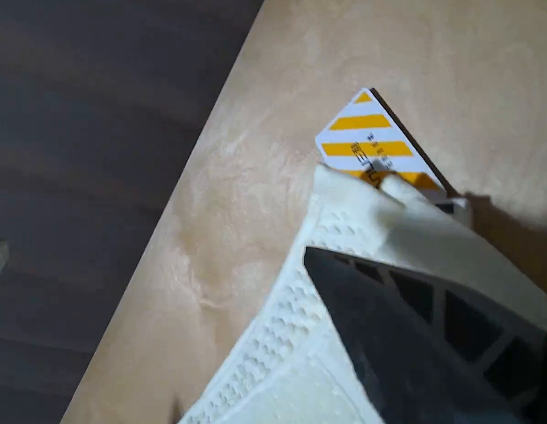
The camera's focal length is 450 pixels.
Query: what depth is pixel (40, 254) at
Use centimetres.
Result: It's roughly 95.0 centimetres from the lens.
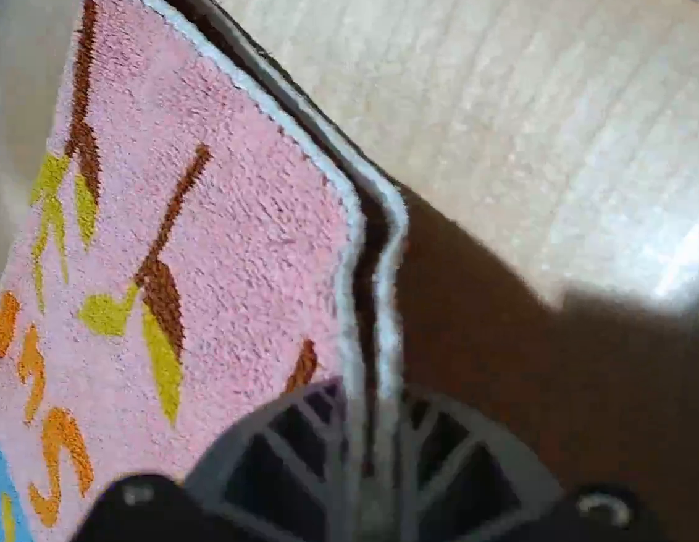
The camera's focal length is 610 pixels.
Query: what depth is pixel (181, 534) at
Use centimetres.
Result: It's roughly 7.3 centimetres from the lens.
